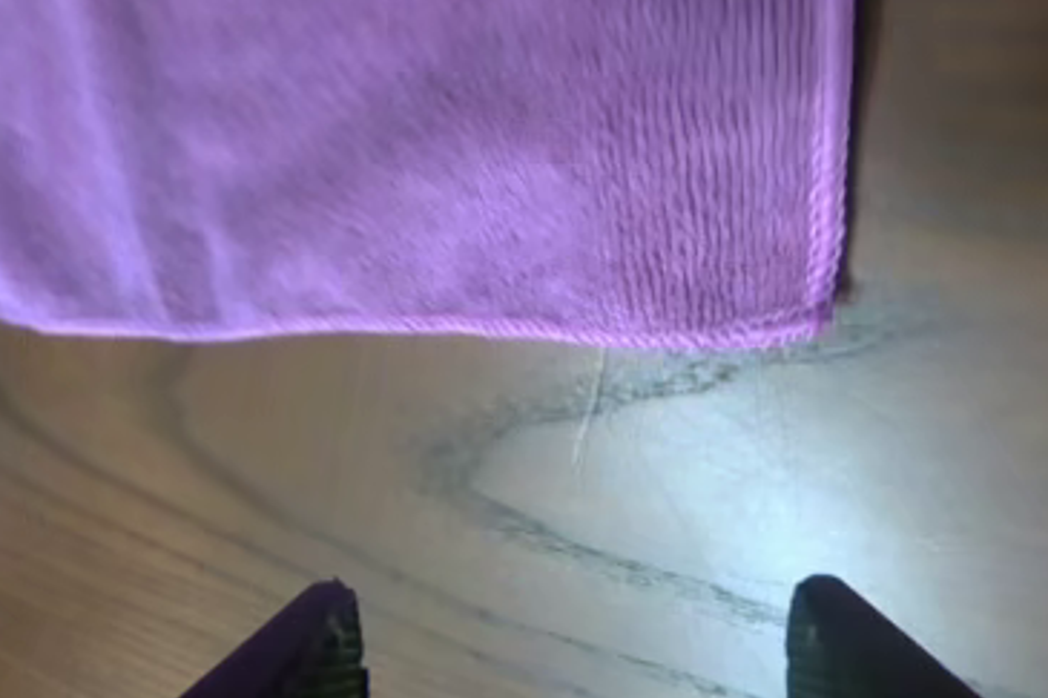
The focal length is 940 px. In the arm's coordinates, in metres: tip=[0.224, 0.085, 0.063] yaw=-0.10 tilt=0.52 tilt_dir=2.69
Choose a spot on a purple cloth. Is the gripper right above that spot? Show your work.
Purple cloth: at (345, 64)
Where the gripper would land: (780, 411)
Gap right in the image ≈ -0.093 m
Gap up in the image ≈ 0.058 m
Image right, in the arm's axes = (cos(yaw), sin(yaw)) = (cos(-0.10), sin(-0.10)) = (0.995, -0.100)
Image up, in the arm's axes = (-sin(yaw), cos(yaw)) = (0.100, 0.995)
Move = gap right × image right + gap up × image up = -0.093 × (0.995, -0.100) + 0.058 × (0.100, 0.995) = (-0.087, 0.067) m
Target = tip + move = (0.224, 0.085) + (-0.087, 0.067) = (0.137, 0.152) m
Distance to move = √((-0.087)² + 0.067²) = 0.110 m
Lined up (within 0.02 m)? 0.110 ≥ 0.02, so no
